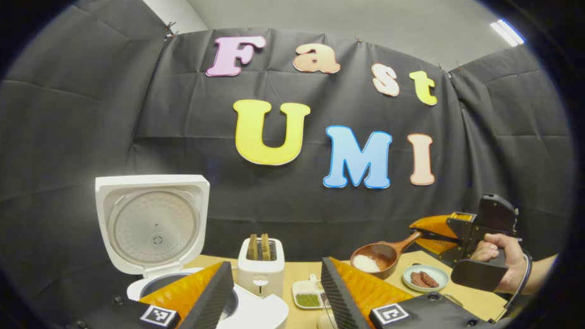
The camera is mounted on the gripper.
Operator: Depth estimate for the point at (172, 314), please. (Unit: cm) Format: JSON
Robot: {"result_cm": 5.3}
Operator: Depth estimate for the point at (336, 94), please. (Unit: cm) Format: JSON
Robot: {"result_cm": 95.3}
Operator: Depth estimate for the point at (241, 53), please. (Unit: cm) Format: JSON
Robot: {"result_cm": 91.7}
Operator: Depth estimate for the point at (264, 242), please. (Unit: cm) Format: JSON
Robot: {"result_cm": 55.9}
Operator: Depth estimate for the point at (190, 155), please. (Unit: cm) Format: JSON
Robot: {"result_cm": 83.7}
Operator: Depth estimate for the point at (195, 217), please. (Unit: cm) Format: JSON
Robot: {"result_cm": 42.2}
